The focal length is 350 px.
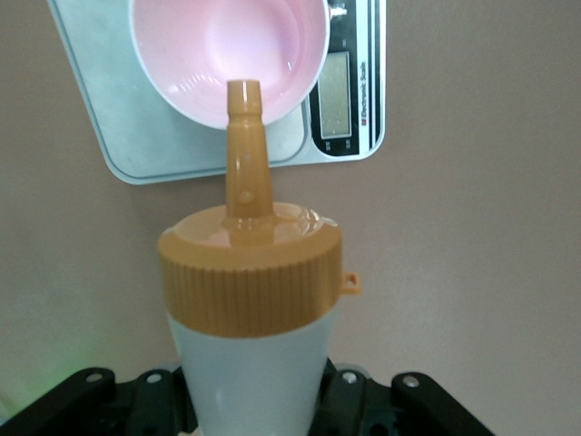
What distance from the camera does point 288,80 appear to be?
0.656 ft

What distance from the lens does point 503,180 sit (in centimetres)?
28.1

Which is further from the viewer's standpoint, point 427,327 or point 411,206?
point 427,327

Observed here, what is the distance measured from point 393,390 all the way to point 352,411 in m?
0.02

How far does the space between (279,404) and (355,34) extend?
0.21 meters

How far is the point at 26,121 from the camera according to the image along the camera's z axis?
10.65 inches

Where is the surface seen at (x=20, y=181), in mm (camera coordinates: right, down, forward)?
(-228, -32, 292)

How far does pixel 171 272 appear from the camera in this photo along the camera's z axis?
0.287 feet

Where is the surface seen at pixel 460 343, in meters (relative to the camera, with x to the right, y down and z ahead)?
(0.170, 0.126, 0.353)

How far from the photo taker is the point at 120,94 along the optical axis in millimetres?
226

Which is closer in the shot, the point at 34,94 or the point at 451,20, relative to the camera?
the point at 451,20

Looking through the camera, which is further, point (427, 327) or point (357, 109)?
point (427, 327)

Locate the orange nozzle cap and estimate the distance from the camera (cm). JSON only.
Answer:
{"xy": [248, 301], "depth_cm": 8.2}

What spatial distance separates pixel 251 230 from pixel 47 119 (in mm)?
217

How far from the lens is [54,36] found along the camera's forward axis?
24.6cm

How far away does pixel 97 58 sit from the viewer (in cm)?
21.7

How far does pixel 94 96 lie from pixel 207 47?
3.37 inches

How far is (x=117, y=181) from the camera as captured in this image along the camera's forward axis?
0.29m
